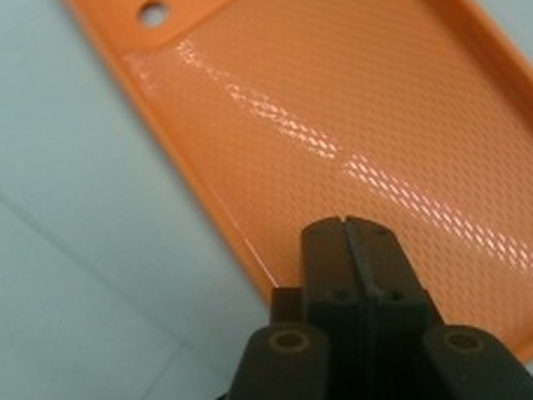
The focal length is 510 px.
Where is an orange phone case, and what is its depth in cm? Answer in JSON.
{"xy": [335, 92], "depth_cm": 12.3}
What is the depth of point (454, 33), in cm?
12.2
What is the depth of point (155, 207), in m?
0.124
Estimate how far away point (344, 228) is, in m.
0.098
